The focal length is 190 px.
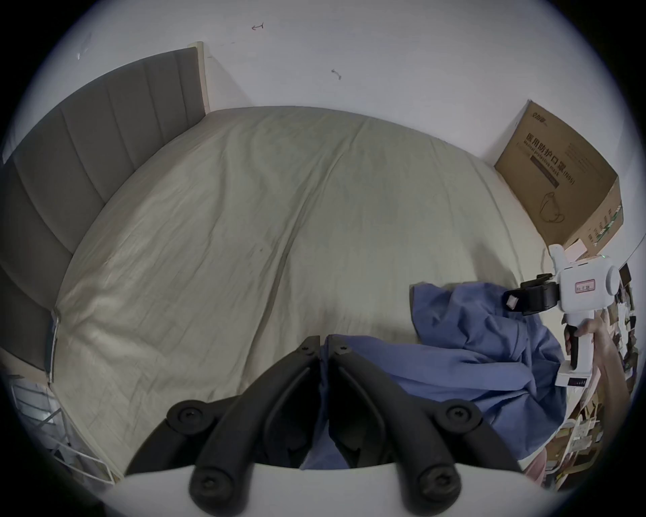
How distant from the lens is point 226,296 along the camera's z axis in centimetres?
20.3

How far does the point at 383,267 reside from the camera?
0.818 ft

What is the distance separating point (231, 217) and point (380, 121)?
2.361 feet

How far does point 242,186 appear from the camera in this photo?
1.008 feet

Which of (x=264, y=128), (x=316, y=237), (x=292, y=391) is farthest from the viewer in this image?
(x=264, y=128)

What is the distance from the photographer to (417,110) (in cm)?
59.3

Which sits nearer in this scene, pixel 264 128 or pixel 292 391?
pixel 292 391

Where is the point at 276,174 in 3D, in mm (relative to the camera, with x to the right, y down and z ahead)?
(-89, -162, 334)

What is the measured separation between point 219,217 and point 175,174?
0.226 metres

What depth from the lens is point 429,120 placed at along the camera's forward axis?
2.025 feet

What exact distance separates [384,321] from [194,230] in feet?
0.964

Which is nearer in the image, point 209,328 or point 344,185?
point 209,328

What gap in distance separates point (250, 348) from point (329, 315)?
9.4 cm

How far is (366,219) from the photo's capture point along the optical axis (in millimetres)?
292

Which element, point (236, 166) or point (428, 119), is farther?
point (428, 119)

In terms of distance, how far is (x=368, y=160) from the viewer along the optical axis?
15.82 inches

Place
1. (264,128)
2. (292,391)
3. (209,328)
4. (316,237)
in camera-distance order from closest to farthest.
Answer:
(292,391) → (209,328) → (316,237) → (264,128)

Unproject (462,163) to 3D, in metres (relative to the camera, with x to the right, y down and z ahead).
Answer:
(0.533, -0.366, 0.545)

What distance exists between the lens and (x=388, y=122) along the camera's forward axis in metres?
0.638

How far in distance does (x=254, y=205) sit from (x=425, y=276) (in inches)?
11.02

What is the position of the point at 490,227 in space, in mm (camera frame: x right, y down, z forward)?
(408, -79, 347)

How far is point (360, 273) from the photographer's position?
24.0 cm

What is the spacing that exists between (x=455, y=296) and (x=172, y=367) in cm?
36.2
